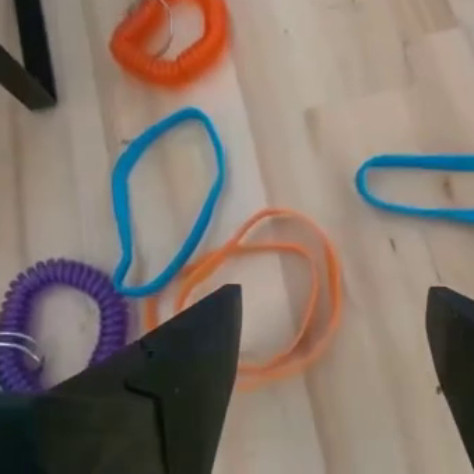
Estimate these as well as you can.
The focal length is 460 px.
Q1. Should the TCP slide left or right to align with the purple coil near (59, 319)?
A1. left

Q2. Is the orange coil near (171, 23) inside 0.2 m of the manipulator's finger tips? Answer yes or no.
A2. yes

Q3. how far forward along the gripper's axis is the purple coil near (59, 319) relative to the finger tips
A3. 1.7 in

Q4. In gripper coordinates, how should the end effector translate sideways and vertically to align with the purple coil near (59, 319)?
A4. left by 3.8 in and down by 1.3 in

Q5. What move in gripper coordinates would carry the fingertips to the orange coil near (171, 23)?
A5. left by 2.6 in, up by 2.7 in and forward by 4.4 in

